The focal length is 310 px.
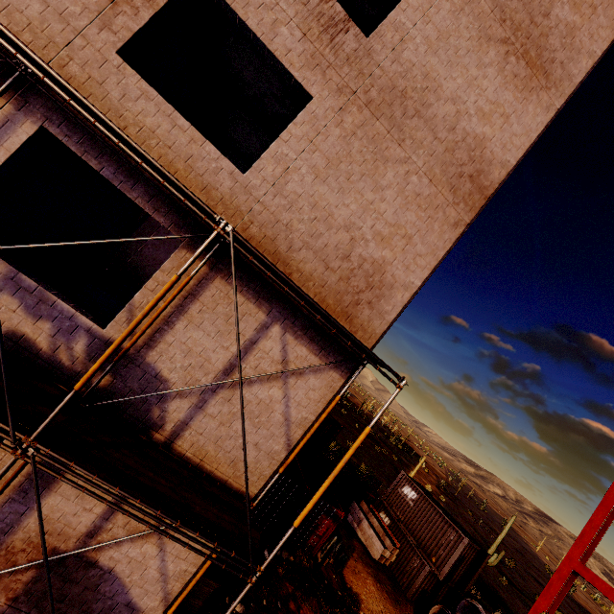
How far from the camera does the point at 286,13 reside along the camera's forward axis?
20.0 ft

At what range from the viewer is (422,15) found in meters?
6.80

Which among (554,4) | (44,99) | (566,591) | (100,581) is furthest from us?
(566,591)

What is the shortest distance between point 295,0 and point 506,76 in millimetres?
5261

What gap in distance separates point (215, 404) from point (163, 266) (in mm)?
2965

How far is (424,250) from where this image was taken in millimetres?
7293

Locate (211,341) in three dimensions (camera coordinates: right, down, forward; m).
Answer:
(-1.94, 0.69, 6.24)

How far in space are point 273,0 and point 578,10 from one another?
7.98 meters

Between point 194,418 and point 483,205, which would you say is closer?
point 194,418

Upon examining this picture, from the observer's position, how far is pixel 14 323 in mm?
5379

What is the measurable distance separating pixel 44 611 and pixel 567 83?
1664 centimetres

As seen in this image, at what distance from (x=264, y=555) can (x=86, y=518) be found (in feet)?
30.7

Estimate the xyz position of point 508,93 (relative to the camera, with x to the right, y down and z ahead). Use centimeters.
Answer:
(495, -523, 753)

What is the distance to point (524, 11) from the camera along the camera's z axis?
7.45 meters

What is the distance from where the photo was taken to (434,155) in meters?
7.15

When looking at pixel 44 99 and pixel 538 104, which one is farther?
pixel 538 104

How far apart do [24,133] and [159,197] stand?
2263 mm

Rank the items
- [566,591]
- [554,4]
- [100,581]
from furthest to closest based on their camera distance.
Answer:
[566,591] → [554,4] → [100,581]

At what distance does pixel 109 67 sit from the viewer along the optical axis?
214 inches

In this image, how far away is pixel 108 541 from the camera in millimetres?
5898

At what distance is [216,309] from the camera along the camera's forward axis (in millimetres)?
6211

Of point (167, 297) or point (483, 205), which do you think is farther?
point (483, 205)

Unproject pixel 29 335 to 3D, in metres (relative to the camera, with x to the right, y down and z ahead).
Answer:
(-4.93, 0.50, 5.45)
